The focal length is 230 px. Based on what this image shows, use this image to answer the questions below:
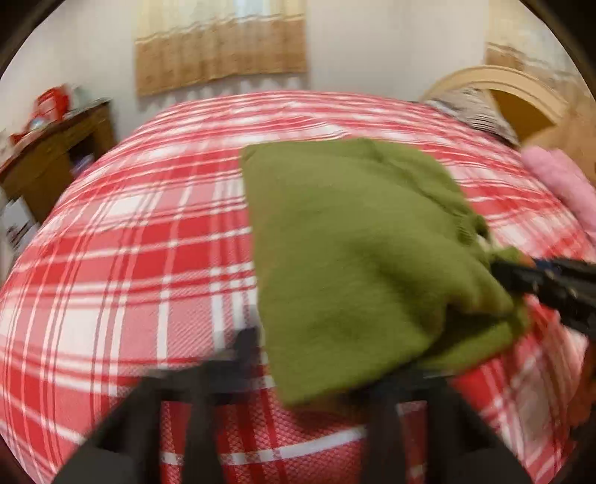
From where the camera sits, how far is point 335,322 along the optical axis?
8.1 centimetres

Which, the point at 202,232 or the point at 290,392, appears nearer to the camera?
the point at 290,392

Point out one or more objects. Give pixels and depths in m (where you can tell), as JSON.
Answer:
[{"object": "pink cloth", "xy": [558, 185]}, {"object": "wooden headboard", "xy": [522, 97]}, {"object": "folded olive-green knit garment", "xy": [353, 260], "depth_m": 0.091}, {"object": "red plaid bed", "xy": [148, 241], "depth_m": 0.181}]

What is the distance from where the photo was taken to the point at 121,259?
165 mm

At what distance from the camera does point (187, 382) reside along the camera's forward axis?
0.066 meters

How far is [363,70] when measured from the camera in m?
1.541

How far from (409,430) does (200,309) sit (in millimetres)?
146

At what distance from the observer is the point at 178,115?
25.75 inches

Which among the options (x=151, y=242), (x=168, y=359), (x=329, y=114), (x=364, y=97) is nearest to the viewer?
(x=168, y=359)

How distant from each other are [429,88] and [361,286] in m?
2.099

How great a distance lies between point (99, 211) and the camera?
0.218m

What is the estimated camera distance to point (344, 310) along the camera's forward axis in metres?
0.082

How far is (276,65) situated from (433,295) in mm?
2071

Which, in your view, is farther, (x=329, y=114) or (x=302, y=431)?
(x=329, y=114)

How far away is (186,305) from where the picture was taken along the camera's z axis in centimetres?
14.0

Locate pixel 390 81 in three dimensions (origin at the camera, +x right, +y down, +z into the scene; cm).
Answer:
(100.1, -173.1, 162.3)

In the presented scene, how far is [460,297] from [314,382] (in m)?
0.074

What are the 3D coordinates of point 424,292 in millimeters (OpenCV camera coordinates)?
(54, 15, 81)
